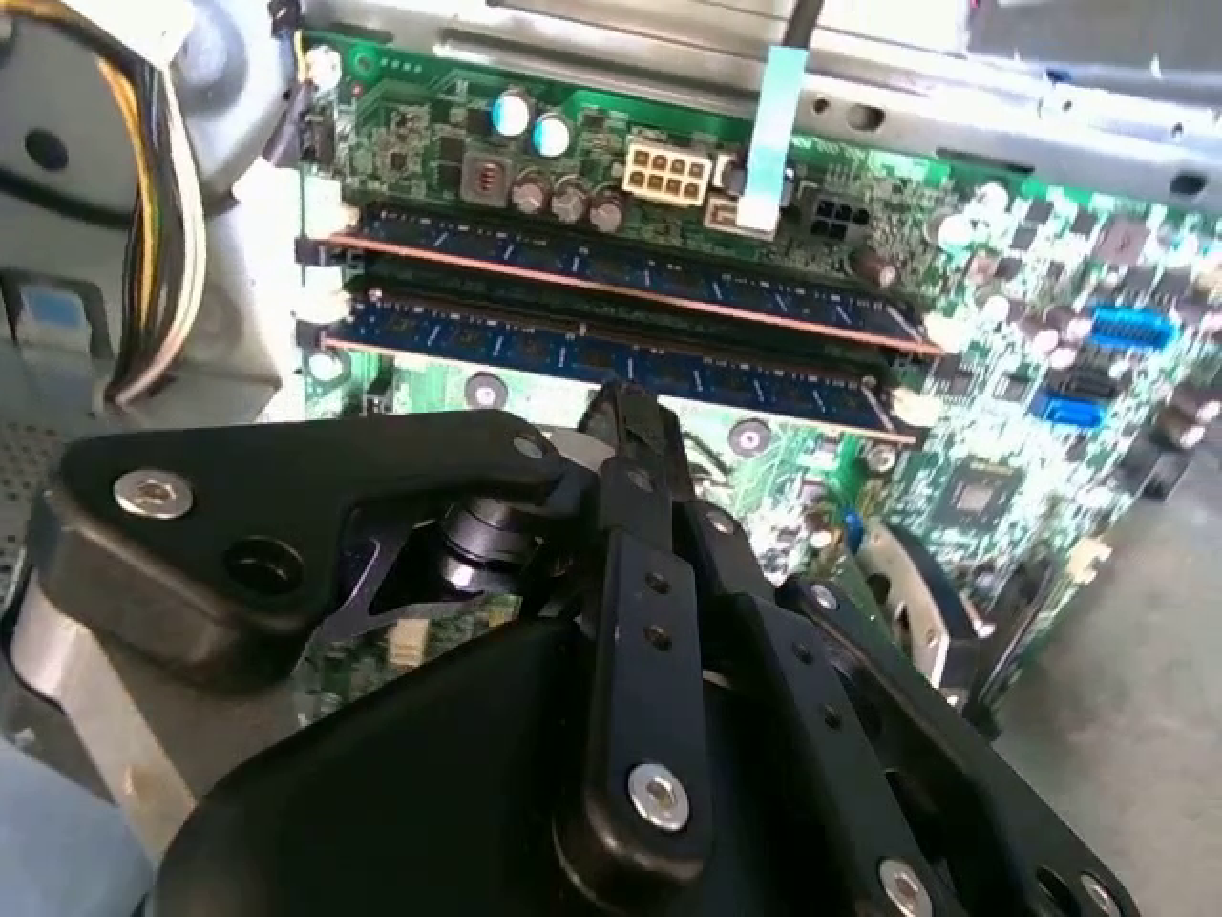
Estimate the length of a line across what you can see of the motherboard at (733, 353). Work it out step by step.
Real size: about 22.8 cm
Endpoints: (344, 276), (1194, 445)
Size in pixels = sqrt((1194 - 344)^2 + (445 - 276)^2) = 867 px
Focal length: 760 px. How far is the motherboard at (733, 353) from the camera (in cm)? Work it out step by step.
Distance from the camera = focal length * real size / size in pixels = 760 * 22.8 / 867 = 20.0 cm
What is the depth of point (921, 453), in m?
0.217
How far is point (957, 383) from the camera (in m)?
0.204
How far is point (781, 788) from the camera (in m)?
0.075
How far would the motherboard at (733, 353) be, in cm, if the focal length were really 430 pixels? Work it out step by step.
Distance from the camera = focal length * real size / size in pixels = 430 * 22.8 / 867 = 11.3 cm
